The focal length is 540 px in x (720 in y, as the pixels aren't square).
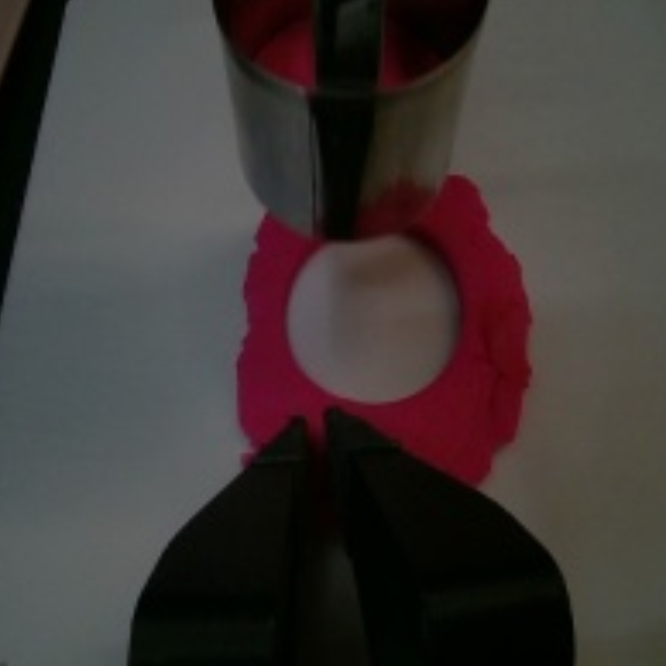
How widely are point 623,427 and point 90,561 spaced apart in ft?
0.528

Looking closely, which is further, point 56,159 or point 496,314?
point 56,159

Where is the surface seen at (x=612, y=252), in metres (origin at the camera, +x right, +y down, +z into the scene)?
(0.096, -0.021, 0.189)

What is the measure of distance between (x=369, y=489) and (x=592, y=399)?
0.096 m

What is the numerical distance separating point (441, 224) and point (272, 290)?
0.187 ft

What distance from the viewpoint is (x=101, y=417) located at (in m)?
0.174

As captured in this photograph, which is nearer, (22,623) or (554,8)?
(22,623)

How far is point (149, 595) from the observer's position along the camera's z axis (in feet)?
0.236

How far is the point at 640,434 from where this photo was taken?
160 mm

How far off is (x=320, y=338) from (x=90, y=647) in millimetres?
96

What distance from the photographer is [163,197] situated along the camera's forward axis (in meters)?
0.214

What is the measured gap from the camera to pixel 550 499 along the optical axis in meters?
0.152

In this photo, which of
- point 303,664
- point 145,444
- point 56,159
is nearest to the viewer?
point 303,664

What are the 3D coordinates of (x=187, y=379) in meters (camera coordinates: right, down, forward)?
(-0.049, 0.012, 0.178)

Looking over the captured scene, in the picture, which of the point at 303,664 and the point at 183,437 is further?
the point at 183,437

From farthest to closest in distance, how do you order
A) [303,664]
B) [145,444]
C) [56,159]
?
1. [56,159]
2. [145,444]
3. [303,664]

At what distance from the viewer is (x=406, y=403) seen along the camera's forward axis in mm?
151

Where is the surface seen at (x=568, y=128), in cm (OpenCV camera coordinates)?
(9.1, -6.0, 21.5)

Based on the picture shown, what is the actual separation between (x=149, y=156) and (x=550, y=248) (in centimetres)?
16.0

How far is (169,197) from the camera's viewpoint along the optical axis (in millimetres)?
213

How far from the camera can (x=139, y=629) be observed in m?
0.068

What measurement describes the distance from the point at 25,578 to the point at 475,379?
140mm

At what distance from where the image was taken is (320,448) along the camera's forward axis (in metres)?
0.152
